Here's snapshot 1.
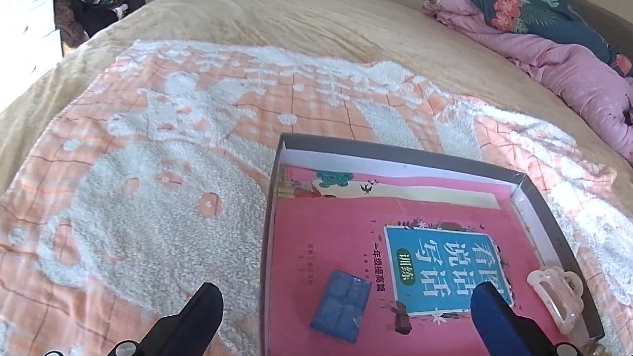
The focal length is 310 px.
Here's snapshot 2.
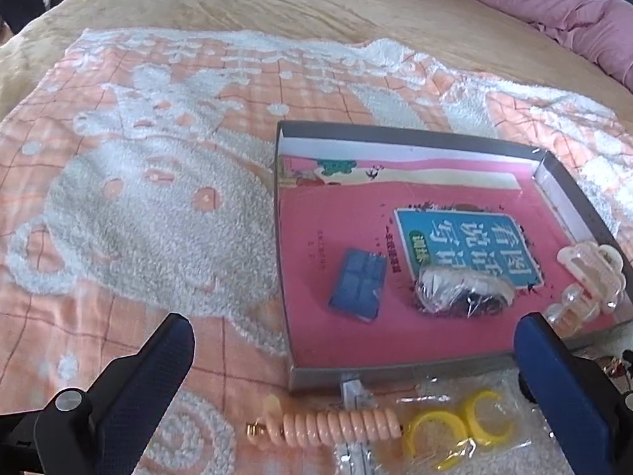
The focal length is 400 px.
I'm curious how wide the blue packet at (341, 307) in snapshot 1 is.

Maybe 1.1 in.

